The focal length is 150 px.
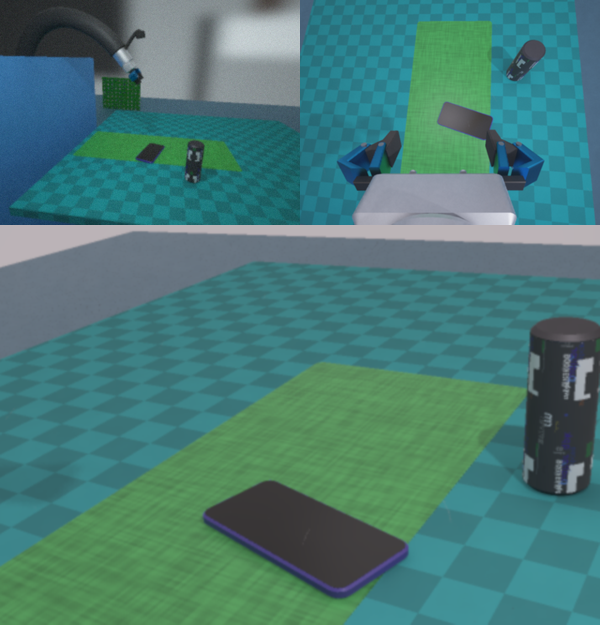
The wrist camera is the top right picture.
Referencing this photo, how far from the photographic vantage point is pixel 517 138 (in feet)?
1.433

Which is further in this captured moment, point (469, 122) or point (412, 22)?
point (412, 22)

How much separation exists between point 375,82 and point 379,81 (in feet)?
0.044

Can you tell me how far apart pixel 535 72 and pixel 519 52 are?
14.7 centimetres

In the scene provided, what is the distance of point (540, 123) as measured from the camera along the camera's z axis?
43.9 cm

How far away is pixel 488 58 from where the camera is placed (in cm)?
48.7

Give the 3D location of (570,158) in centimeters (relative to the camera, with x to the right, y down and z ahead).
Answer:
(34.1, 13.1, 41.6)

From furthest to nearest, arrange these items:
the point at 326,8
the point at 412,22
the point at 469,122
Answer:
the point at 326,8 > the point at 412,22 > the point at 469,122

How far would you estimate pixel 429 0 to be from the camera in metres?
0.545

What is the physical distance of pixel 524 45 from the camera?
0.346 metres

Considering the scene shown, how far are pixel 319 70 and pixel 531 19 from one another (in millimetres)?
764

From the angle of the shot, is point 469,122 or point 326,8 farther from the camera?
point 326,8

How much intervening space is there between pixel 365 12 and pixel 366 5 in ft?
0.115

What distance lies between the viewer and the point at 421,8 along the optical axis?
0.542m

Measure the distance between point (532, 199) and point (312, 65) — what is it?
0.851 metres

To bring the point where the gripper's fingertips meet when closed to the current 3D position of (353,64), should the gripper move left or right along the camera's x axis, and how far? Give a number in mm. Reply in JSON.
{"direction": "left", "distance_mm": 335}

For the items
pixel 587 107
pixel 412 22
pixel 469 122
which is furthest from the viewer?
pixel 587 107

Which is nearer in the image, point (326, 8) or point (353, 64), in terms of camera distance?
point (353, 64)

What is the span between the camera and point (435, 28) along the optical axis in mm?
522

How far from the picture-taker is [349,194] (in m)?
0.447

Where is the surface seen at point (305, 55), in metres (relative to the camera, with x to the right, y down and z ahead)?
(-0.538, -0.209, 0.546)

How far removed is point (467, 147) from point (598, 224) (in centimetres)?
123.9

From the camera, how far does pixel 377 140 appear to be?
469 millimetres

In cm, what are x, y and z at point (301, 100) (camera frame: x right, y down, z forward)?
(-52.1, -4.3, 51.5)

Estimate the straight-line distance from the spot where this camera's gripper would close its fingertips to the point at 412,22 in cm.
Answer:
53.5

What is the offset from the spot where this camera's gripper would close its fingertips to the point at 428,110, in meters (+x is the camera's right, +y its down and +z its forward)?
(-0.059, -0.032, 0.317)
